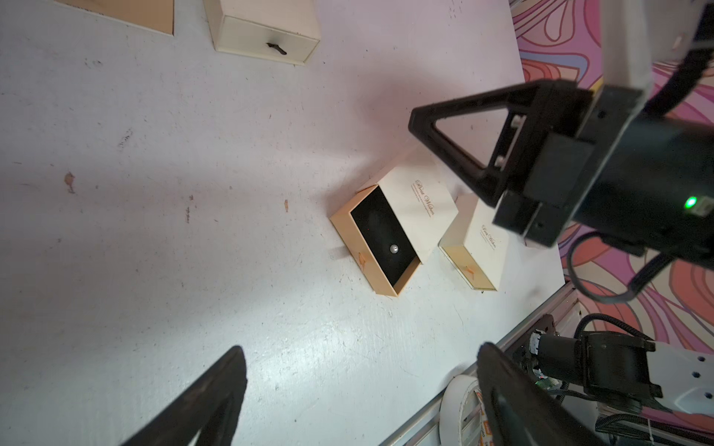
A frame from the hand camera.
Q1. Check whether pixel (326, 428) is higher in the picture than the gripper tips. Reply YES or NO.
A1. NO.

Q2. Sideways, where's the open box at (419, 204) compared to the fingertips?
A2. Right: 0.063 metres.

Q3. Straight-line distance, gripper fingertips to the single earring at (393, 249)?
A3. 0.153 metres.

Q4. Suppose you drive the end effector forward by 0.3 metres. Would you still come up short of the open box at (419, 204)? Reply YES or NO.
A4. NO.

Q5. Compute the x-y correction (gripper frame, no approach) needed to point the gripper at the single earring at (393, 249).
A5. Right: 0.034 metres / down: 0.046 metres.

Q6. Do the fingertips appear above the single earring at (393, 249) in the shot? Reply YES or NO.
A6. NO.

